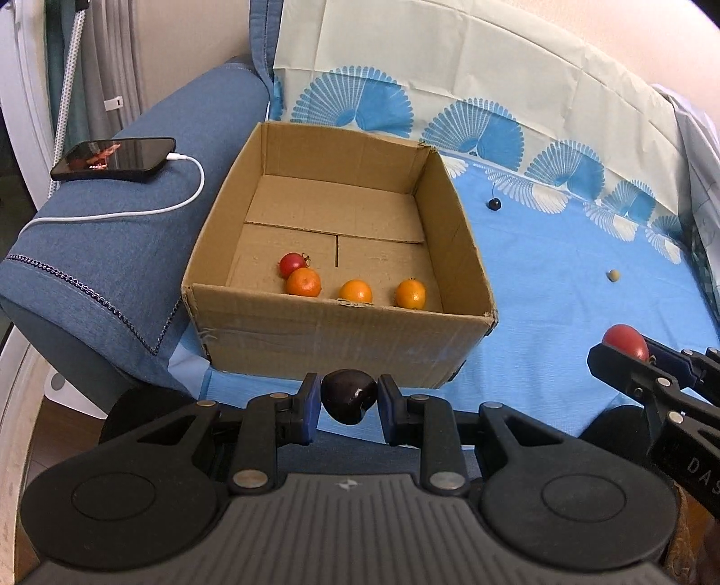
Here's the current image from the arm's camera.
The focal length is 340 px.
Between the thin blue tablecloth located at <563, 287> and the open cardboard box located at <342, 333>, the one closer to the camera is the open cardboard box.
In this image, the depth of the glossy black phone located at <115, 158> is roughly 0.281 meters.
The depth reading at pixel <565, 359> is 0.421 meters.
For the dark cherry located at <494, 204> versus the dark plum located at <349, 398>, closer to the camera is the dark plum.
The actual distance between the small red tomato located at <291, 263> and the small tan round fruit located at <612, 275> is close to 0.651 meters.
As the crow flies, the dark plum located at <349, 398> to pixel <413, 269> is 0.333 meters.
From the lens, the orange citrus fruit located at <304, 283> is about 0.361 meters away.
